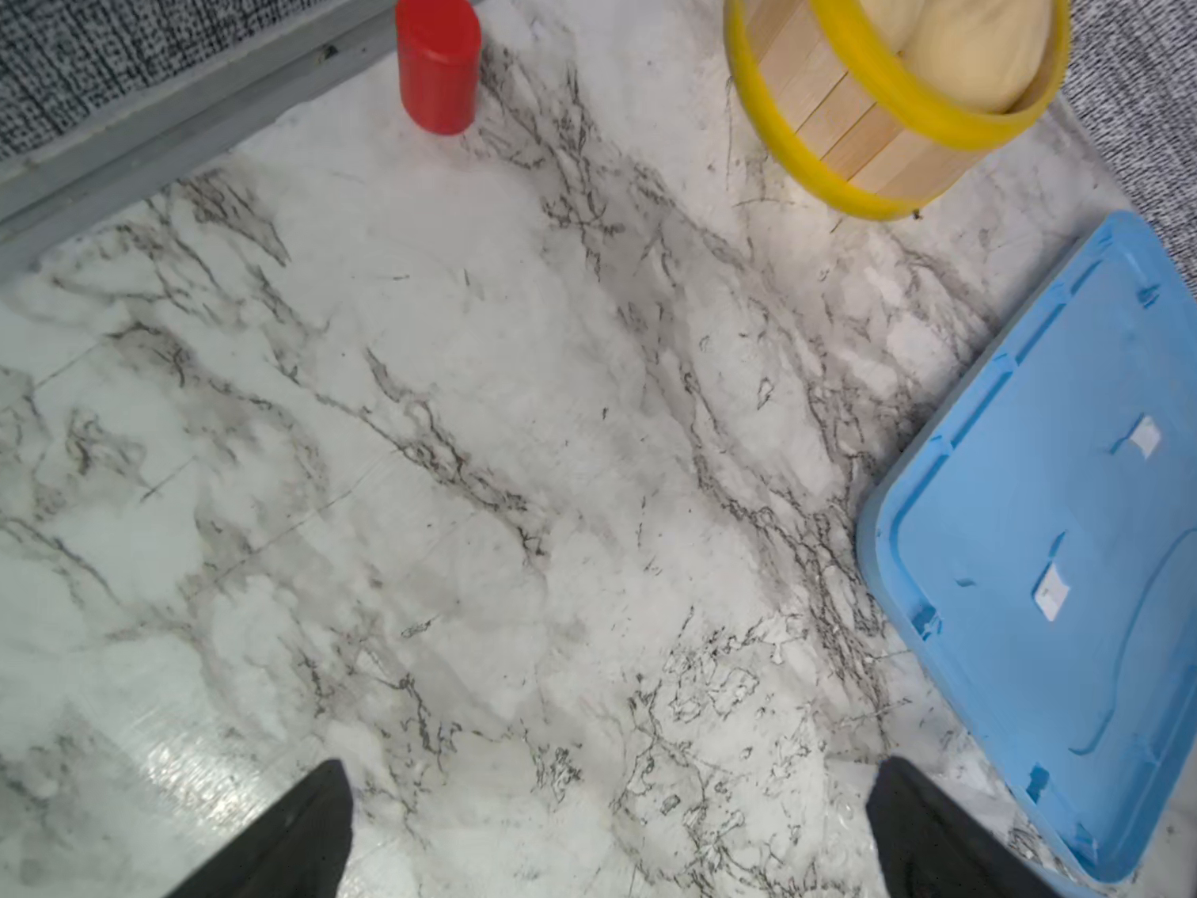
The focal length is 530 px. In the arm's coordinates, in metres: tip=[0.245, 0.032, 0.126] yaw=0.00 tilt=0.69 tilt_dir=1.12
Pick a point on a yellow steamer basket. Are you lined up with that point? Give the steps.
Yellow steamer basket: at (864, 133)
Going straight down, the gripper lands at: (499, 671)
Offset right in the picture ≈ 0.156 m
Offset up in the picture ≈ 0.226 m
Picture right, in the arm's axes = (cos(yaw), sin(yaw)) = (cos(0.00), sin(0.00)) = (1.000, 0.000)
Picture up, in the arm's axes = (-sin(yaw), cos(yaw)) = (0.000, 1.000)
Move = offset right × picture right + offset up × picture up = 0.156 × (1.000, 0.000) + 0.226 × (0.000, 1.000) = (0.156, 0.226) m
Target = tip + move = (0.245, 0.032) + (0.156, 0.226) = (0.401, 0.258) m
Distance to move = √(0.156² + 0.226²) = 0.275 m
Lined up (within 0.02 m)? 0.275 ≥ 0.02, so no
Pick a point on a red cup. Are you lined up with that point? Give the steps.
Red cup: at (441, 37)
Going straight down, the gripper lands at: (499, 671)
Offset right in the picture ≈ -0.032 m
Offset up in the picture ≈ 0.212 m
Picture right, in the arm's axes = (cos(yaw), sin(yaw)) = (cos(0.00), sin(0.00)) = (1.000, 0.000)
Picture up, in the arm's axes = (-sin(yaw), cos(yaw)) = (0.000, 1.000)
Move = offset right × picture right + offset up × picture up = -0.032 × (1.000, 0.000) + 0.212 × (0.000, 1.000) = (-0.032, 0.212) m
Target = tip + move = (0.245, 0.032) + (-0.032, 0.212) = (0.213, 0.244) m
Distance to move = √((-0.032)² + 0.212²) = 0.214 m
Lined up (within 0.02 m)? 0.214 ≥ 0.02, so no
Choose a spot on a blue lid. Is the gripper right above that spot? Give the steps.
Blue lid: at (1074, 519)
Going straight down, the gripper lands at: (499, 671)
Offset right in the picture ≈ 0.336 m
Offset up in the picture ≈ 0.063 m
Picture right, in the arm's axes = (cos(yaw), sin(yaw)) = (cos(0.00), sin(0.00)) = (1.000, 0.000)
Picture up, in the arm's axes = (-sin(yaw), cos(yaw)) = (0.000, 1.000)
Move = offset right × picture right + offset up × picture up = 0.336 × (1.000, 0.000) + 0.063 × (0.000, 1.000) = (0.336, 0.063) m
Target = tip + move = (0.245, 0.032) + (0.336, 0.063) = (0.581, 0.095) m
Distance to move = √(0.336² + 0.063²) = 0.342 m
Lined up (within 0.02 m)? 0.342 ≥ 0.02, so no
